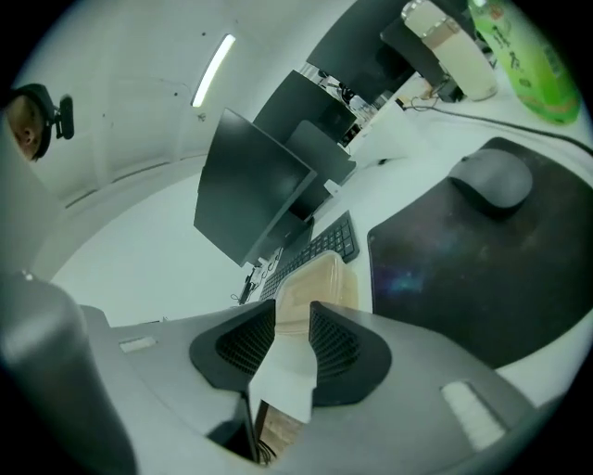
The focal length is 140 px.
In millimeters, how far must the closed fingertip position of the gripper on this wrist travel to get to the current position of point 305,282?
141

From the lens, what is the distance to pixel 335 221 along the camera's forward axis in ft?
1.020

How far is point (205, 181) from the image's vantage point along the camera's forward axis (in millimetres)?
407

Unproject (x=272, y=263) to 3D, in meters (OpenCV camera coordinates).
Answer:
(-0.114, 0.139, 0.659)

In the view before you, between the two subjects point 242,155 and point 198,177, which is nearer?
point 242,155

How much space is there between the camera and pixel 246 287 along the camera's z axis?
729 mm

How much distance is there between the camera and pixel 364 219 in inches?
9.64

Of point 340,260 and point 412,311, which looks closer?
point 412,311

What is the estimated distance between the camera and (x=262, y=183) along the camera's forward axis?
13.97 inches

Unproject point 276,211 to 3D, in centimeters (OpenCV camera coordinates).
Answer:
(-5.7, -6.6, 39.3)

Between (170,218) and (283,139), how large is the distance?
6.239 feet

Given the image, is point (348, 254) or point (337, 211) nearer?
point (348, 254)

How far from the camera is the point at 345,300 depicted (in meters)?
0.134

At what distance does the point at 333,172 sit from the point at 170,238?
191.5 cm

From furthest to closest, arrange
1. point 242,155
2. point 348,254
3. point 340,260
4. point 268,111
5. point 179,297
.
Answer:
point 179,297 → point 268,111 → point 242,155 → point 348,254 → point 340,260

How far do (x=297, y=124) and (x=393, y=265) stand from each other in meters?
0.595

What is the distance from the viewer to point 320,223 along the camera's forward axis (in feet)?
1.456

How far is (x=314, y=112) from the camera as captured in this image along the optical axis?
17.81 inches

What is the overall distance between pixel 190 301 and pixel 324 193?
1.605 meters

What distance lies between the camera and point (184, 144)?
211.1 cm

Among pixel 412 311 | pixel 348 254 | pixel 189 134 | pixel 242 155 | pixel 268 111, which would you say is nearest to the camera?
pixel 412 311

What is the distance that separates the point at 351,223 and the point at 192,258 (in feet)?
5.846

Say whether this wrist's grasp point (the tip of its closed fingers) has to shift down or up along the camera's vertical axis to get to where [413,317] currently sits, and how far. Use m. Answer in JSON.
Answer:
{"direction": "down", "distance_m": 0.018}

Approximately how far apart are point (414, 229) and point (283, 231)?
430 millimetres

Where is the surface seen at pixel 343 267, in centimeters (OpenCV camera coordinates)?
(5.6, 3.9, 16.1)

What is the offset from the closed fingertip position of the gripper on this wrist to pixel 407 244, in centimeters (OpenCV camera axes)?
(13.6, -4.2, 3.2)

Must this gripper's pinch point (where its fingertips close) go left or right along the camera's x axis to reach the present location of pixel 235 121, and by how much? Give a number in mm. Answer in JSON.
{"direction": "left", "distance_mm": 145}
